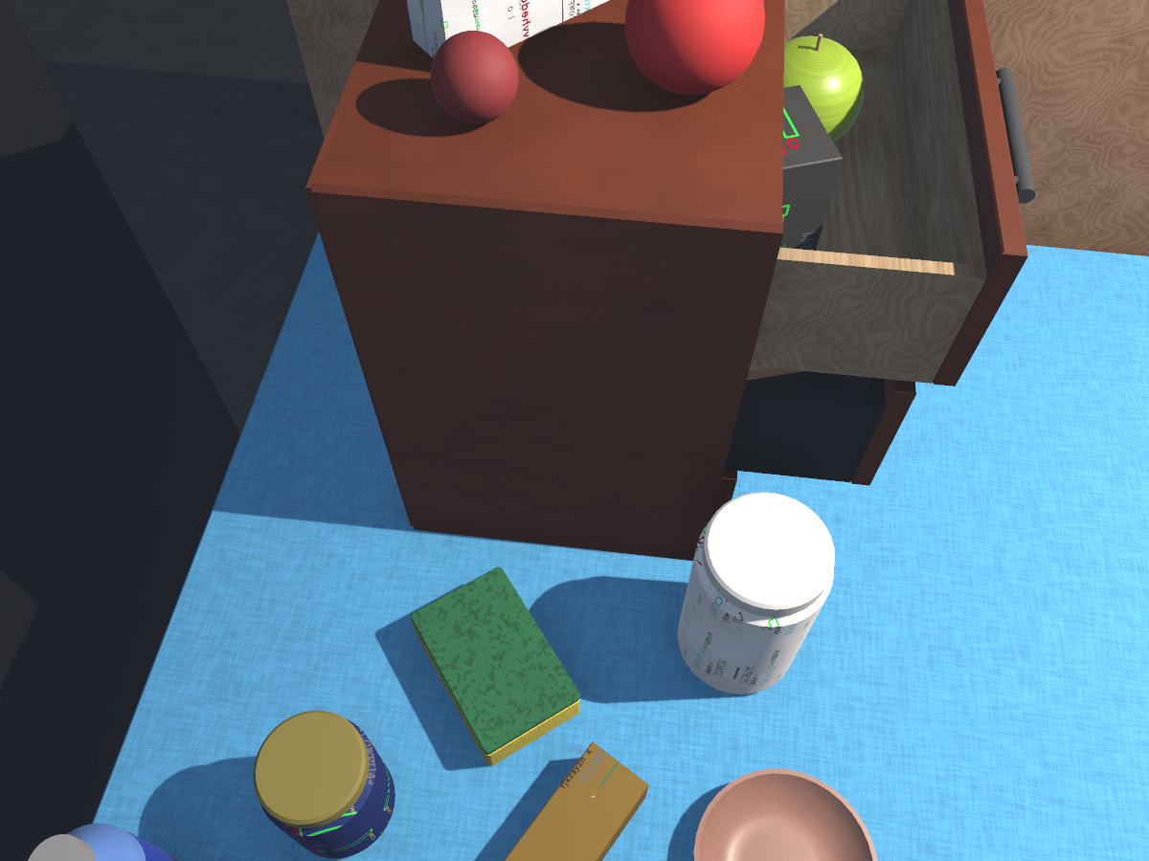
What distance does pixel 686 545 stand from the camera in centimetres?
71.7

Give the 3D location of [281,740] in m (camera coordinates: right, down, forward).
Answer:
(-0.171, 0.181, 0.566)

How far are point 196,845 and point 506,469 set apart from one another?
31.5cm

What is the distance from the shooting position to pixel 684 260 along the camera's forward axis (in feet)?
1.532

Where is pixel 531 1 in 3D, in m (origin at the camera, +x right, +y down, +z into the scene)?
(-0.022, -0.225, 0.507)

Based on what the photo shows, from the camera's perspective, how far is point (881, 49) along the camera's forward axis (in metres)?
0.693

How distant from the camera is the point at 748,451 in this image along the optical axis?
62.0cm

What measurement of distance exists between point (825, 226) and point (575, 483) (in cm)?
23.2

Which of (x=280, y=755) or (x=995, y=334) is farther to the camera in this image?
(x=995, y=334)

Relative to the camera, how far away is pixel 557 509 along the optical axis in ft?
2.280

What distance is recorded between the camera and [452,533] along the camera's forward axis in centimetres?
74.9

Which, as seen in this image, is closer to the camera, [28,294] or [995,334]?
[995,334]

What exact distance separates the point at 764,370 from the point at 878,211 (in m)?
0.129

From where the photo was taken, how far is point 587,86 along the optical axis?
0.502 metres

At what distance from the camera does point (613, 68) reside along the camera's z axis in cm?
51.0

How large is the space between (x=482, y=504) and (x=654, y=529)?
126 millimetres

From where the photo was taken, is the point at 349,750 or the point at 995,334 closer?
the point at 349,750
